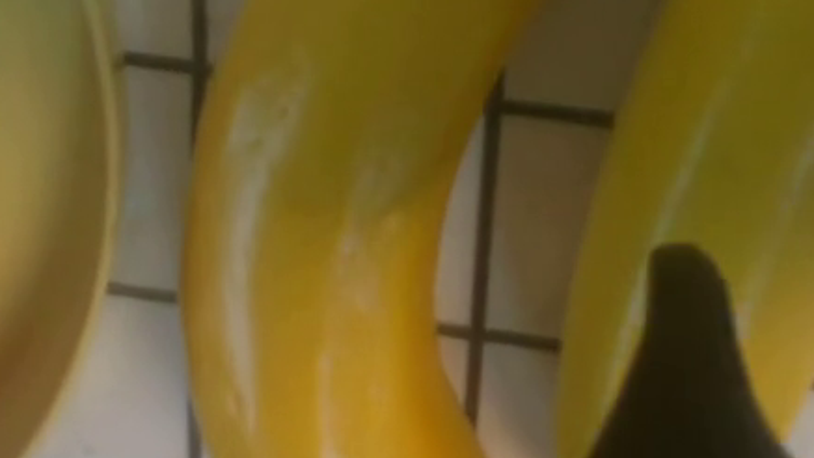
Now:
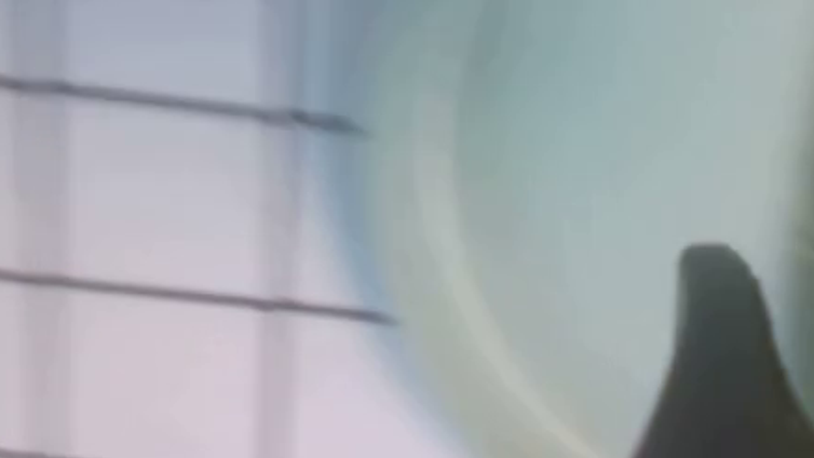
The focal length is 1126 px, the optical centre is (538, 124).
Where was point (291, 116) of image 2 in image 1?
out of view
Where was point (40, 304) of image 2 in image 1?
out of view
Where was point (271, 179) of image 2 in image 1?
out of view
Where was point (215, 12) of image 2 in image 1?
out of view
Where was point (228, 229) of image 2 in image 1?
out of view
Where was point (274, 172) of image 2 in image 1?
out of view
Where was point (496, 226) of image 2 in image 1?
out of view
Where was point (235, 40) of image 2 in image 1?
out of view
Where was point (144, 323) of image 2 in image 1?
out of view
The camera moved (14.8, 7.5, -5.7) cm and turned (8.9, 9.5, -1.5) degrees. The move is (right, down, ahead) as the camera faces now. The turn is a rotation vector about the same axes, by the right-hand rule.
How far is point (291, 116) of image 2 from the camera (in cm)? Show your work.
In image 1: out of view, so can't triangulate
Depth: about 24.3 cm
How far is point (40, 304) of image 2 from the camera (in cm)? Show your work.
In image 1: out of view, so can't triangulate
Depth: about 24.7 cm
